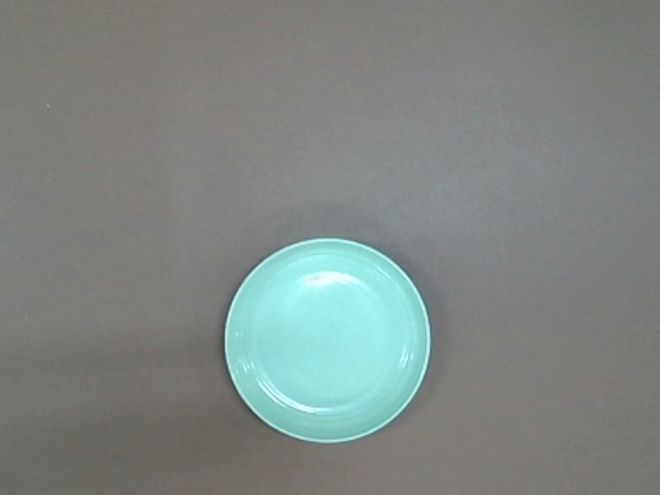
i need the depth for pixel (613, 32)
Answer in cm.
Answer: Around 66.1 cm
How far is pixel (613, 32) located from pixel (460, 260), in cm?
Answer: Around 27.2 cm
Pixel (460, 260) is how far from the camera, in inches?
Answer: Around 25.7 in
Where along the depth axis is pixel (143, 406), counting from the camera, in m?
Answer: Around 0.640 m
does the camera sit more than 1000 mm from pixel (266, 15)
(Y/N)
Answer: N
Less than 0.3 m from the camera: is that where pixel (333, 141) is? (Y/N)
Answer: N
